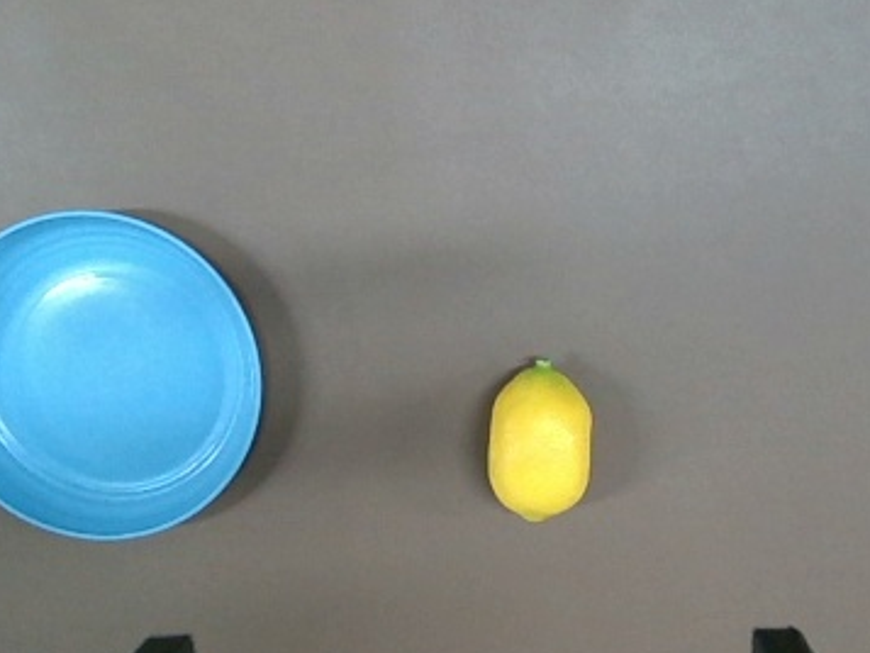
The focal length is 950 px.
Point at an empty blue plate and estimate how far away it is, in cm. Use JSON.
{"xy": [96, 371], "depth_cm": 57.1}
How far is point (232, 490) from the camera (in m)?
0.588
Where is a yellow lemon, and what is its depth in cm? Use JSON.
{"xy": [539, 437], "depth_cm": 51.9}
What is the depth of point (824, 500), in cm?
58.1
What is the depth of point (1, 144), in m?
0.557
